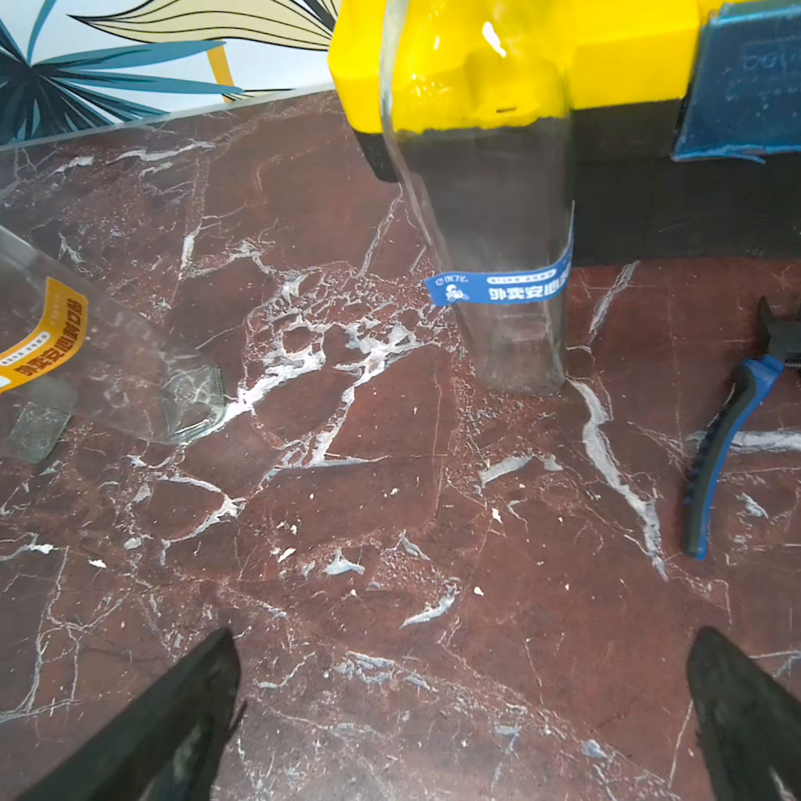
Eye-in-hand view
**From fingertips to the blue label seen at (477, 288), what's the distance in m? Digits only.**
0.124

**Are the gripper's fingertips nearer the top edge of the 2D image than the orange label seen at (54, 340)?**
no

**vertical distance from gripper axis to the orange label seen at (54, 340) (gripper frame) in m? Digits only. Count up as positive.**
0.012

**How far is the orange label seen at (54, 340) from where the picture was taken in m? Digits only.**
0.220

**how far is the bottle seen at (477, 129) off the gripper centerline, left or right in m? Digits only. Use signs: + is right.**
0.004

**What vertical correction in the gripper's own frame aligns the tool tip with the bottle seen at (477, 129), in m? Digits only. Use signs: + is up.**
0.093

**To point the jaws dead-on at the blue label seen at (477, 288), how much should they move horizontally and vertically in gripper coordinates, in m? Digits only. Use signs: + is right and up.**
0.006, 0.043

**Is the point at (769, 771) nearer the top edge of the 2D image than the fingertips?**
no

